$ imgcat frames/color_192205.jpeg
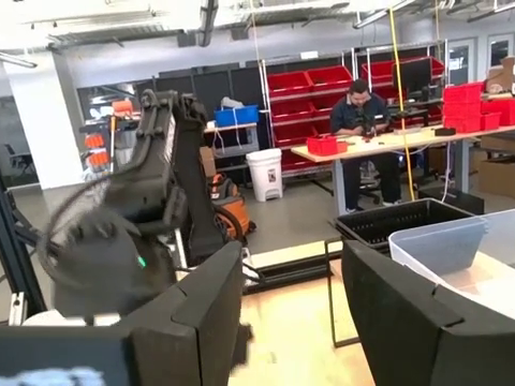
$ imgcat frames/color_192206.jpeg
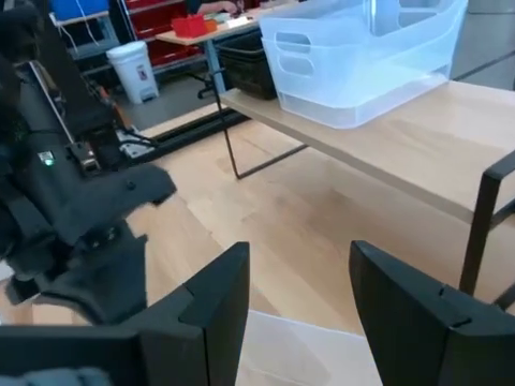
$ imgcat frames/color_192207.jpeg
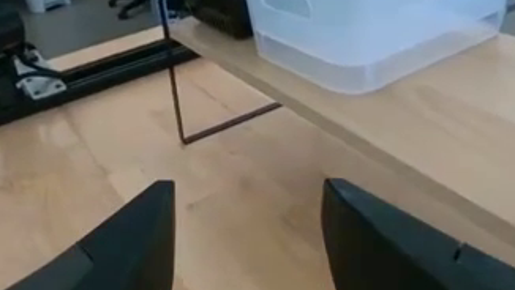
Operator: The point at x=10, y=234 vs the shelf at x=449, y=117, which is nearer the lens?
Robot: The shelf at x=449, y=117.
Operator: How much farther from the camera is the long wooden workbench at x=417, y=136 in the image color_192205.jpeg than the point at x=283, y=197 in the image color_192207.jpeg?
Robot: 2.17 meters.
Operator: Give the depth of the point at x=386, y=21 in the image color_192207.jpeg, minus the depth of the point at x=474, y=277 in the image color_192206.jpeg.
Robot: 0.10 meters.
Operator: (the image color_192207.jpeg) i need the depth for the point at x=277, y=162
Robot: 0.55 meters.
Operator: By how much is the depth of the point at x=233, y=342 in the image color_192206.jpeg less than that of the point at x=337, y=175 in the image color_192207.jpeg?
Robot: 0.45 meters.
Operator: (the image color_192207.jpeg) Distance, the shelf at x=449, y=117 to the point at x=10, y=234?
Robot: 0.40 meters.
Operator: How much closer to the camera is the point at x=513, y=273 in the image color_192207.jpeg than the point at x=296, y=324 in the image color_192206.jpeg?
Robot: 0.27 meters.
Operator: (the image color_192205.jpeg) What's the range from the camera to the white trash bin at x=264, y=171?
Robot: 3.90 meters.
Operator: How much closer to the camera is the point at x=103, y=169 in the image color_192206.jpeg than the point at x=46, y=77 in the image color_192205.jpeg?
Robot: 4.02 meters.
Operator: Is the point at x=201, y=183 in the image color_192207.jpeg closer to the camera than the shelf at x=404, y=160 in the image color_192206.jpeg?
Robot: Nope.
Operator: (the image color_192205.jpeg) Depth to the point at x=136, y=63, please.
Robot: 4.75 meters.
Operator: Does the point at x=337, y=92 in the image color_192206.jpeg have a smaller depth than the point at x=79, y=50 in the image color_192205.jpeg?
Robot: Yep.
